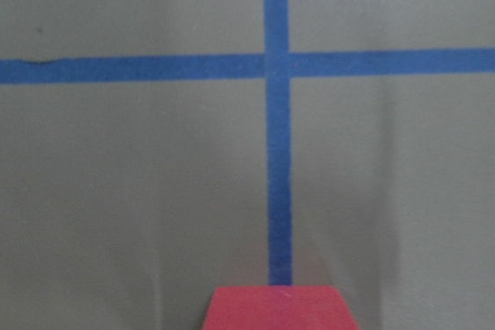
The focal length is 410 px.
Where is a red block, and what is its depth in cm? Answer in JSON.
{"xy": [250, 318], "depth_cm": 13.9}
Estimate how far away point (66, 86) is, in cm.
16.8
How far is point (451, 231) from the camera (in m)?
0.17
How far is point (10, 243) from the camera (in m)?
0.17
